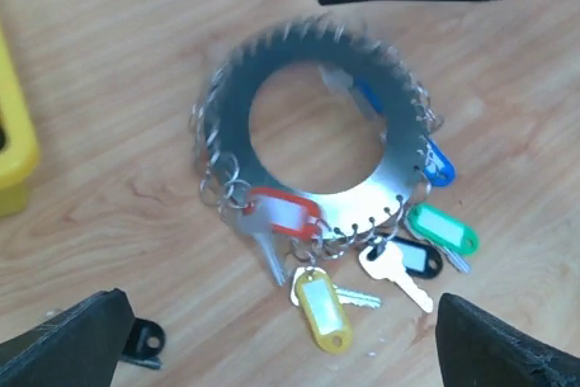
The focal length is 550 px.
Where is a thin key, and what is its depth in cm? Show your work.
Location: (254, 226)
Edges: (248, 215), (278, 285)
Span in the image = sqrt((278 - 248)^2 + (285 - 215)^2) = 76 px
Actual span ≈ 4.4 cm
Depth = focal length * actual span / span in the image = 550 * 4.4 / 76 = 31.8 cm
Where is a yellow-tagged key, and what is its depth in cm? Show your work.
Location: (314, 289)
Edges: (306, 270), (340, 352)
Span in the image = sqrt((340 - 306)^2 + (352 - 270)^2) = 89 px
Actual span ≈ 4.9 cm
Depth = focal length * actual span / span in the image = 550 * 4.9 / 89 = 30.3 cm
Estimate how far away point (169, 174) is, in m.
0.330
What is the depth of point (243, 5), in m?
0.401
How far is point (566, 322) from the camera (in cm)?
33.6
